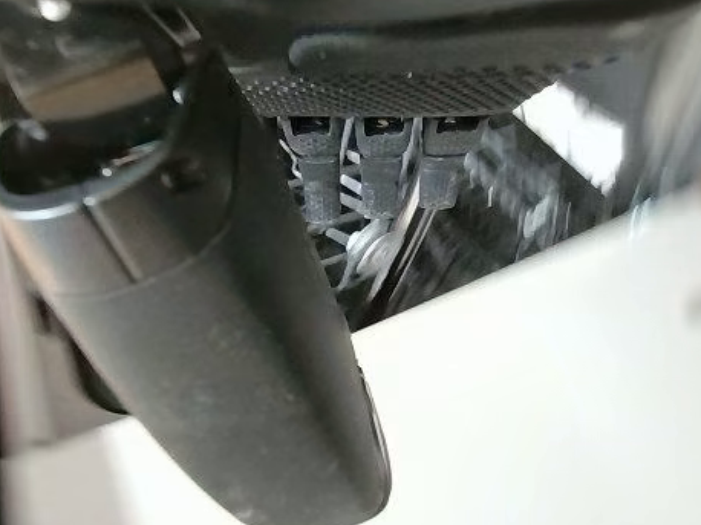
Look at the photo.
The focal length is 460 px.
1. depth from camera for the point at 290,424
approximately 0.072 metres
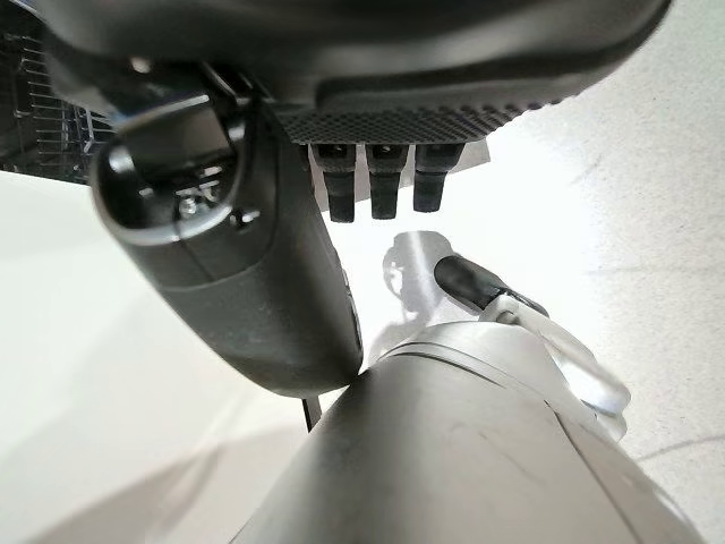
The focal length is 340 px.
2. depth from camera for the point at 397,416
approximately 0.091 metres
